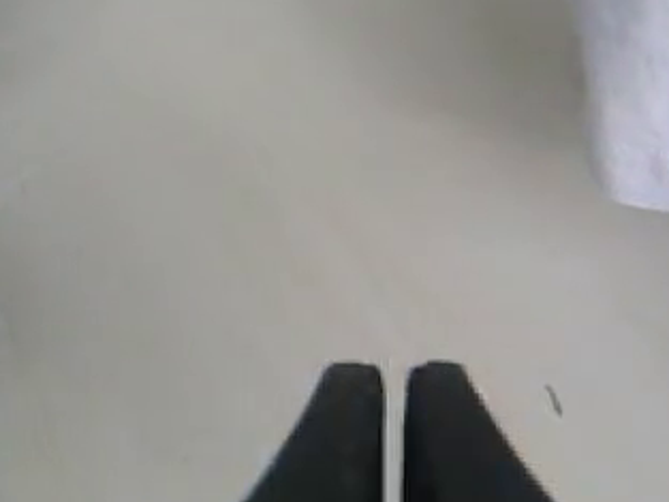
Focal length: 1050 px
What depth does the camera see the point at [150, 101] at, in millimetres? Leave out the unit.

644

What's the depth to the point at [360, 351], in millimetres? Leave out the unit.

449

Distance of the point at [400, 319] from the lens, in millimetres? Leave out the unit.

451

